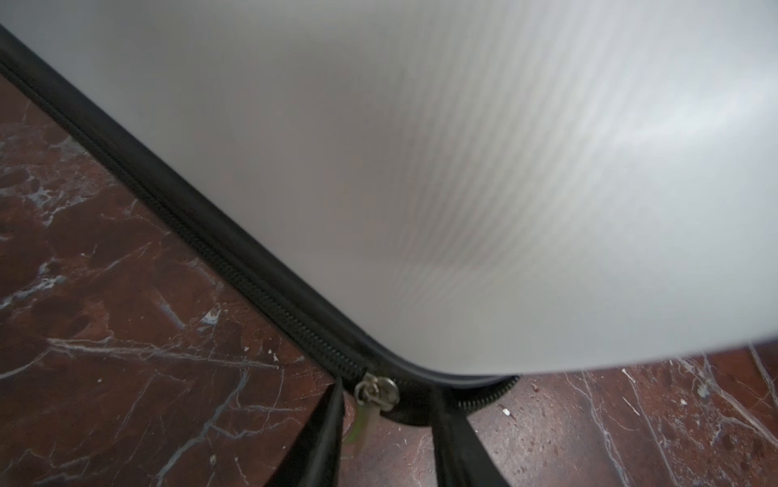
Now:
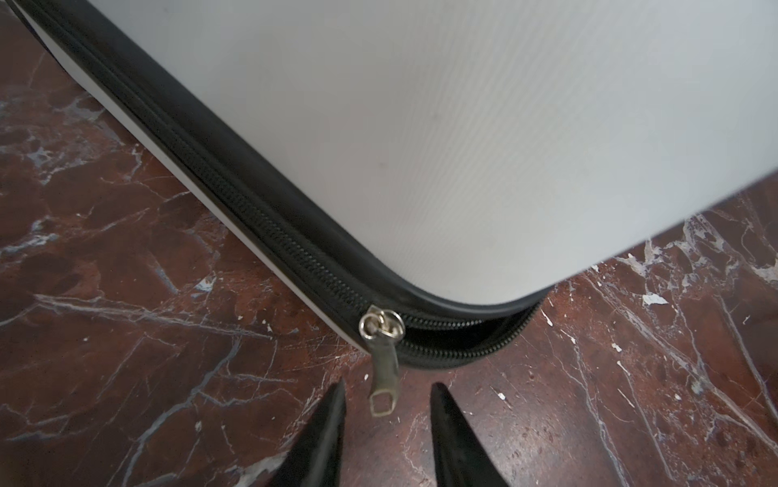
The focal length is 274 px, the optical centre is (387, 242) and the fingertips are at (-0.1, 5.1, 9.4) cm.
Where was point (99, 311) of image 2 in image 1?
[111, 352]
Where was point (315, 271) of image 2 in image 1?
[310, 340]
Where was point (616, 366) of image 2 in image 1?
[621, 374]
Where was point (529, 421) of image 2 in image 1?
[534, 436]
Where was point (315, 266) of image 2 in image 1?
[309, 336]
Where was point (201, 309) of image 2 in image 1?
[209, 343]
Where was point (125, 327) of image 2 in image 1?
[136, 365]
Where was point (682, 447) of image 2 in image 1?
[687, 452]
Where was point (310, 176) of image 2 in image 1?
[300, 253]
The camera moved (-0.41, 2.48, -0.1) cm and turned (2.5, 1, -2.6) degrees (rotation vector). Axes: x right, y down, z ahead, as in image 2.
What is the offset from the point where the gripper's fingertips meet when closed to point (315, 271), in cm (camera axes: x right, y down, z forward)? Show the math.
Match in image 1: (310, 340)
Lens distortion: small
With the camera's turn undone = (310, 340) rotated by (-2.5, -1, 2.6) degrees = (299, 350)
Disparity in y = 350 - 271 = 79 px
Pixels from centre = 350 - 242 = 108 px
Depth = (focal length * move down - pixels from centre * move ahead) / disparity = (274 * 2.48 - 108 * (-0.1)) / 79 = (679.52 - (-10.8)) / 79 = 690.32 / 79 = 8.7 cm
Right of the camera = (x - centre x) * depth / focal length = (315 - 387) * 8.7 / 274 = -2.3 cm
Down from the camera = (y - centre y) * depth / focal length = (271 - 242) * 8.7 / 274 = 0.9 cm
From the fingertips = (right, down, depth) - fingertips = (-2.3, 0.9, 8.7) - (-0.1, 5.1, 9.4) = (-2.2, -4.2, -0.7) cm
Is that point where the fingertips would close? no
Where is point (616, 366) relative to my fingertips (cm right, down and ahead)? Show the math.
Match in image 1: (621, 374)
Lens distortion: small
With the camera's turn undone = (621, 374) rotated by (-2.5, -1, 2.6) degrees = (612, 398)
Disparity in y = 398 - 366 = 32 px
Pixels from centre = 398 - 242 = 156 px
Depth = (focal length * move down - pixels from centre * move ahead) / disparity = (274 * 2.48 - 156 * (-0.1)) / 32 = (679.52 - (-15.6)) / 32 = 695.12 / 32 = 21.7 cm
Right of the camera: about 18.2 cm
Down from the camera: about 9.2 cm
From the fingertips = (right, down, depth) - fingertips = (18.2, 9.2, 21.7) - (-0.1, 5.1, 9.4) = (18.3, 4.1, 12.3) cm
Is that point where the fingertips would close? no
